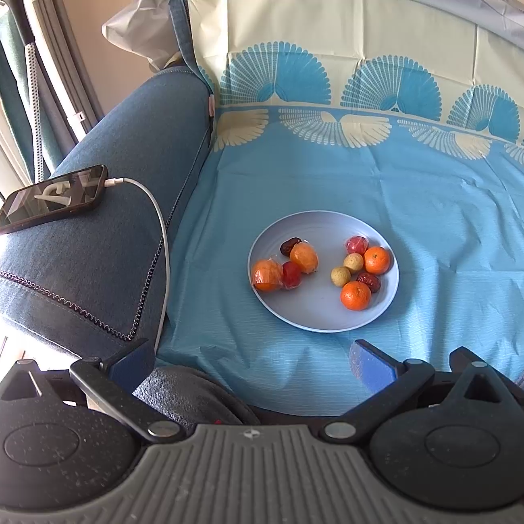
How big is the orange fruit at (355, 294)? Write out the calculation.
True size ≈ 3.4 cm
Edges: (352, 309), (359, 281)
Size in the image = sqrt((359 - 352)^2 + (309 - 281)^2) = 29 px
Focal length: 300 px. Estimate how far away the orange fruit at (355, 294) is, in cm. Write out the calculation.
Distance = focal length * true size / size in the image = 300 * 3.4 / 29 = 35.2 cm
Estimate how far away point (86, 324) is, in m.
0.251
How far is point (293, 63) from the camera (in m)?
0.569
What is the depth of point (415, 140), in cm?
58.1
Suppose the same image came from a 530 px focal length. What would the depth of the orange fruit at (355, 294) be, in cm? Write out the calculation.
Distance = focal length * true size / size in the image = 530 * 3.4 / 29 = 62.1 cm
